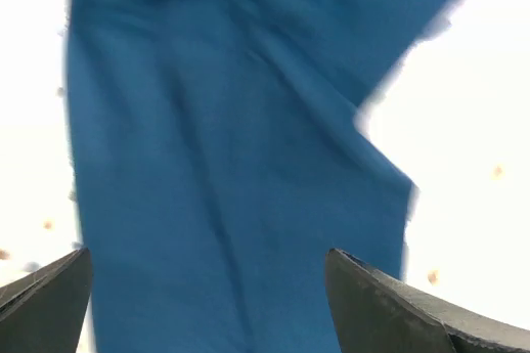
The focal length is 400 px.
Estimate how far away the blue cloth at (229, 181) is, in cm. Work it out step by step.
Physical span ≈ 22.1 cm
Opposite edges: (75, 168), (408, 197)
Span in pixels = √((408 − 75)² + (197 − 168)²) = 334 px
Depth = focal length × physical span / span in pixels = 400 × 22.1 / 334 = 26.5 cm
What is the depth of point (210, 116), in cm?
25.2
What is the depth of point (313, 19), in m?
0.221
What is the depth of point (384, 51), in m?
0.220
